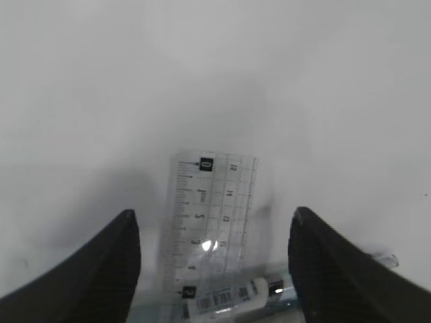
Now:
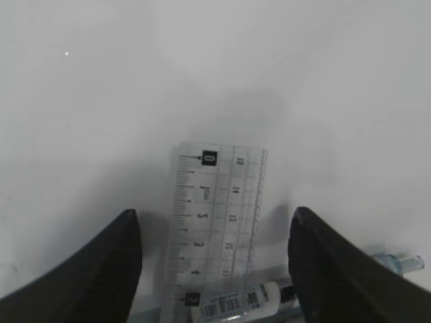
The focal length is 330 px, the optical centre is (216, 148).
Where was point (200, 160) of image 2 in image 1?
[198, 166]
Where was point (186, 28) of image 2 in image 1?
[187, 48]
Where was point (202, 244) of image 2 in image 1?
[198, 242]
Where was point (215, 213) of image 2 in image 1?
[210, 214]
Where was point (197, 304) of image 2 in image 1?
[193, 297]
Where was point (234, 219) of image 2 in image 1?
[228, 219]
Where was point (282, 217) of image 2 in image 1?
[271, 218]
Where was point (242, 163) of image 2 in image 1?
[235, 169]
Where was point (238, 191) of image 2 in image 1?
[231, 194]
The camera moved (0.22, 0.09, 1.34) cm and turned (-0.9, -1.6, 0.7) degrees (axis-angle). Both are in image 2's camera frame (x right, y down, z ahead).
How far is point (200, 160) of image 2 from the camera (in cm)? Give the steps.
Match in image 1: (198, 166)
Lens distortion: small
Corrected for the turn = (198, 166) rotated by (0.9, 1.6, -0.7) degrees = (207, 161)
Disparity in x = 207 - 200 = 7 px, too small to triangulate
Depth: about 11.9 cm
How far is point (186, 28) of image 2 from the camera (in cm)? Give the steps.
Match in image 1: (187, 48)
Lens distortion: small
Corrected for the turn = (187, 48) rotated by (0.9, 1.6, -0.7) degrees = (195, 43)
Disparity in y = 43 - 28 = 15 px
Pixels from centre = 43 - 148 = -105 px
Depth = (focal length * move down - pixels from centre * move ahead) / disparity = (330 * 0.09 - (-105) * 1.34) / 15 = (29.7 - (-140.7)) / 15 = 170.4 / 15 = 11.4 cm
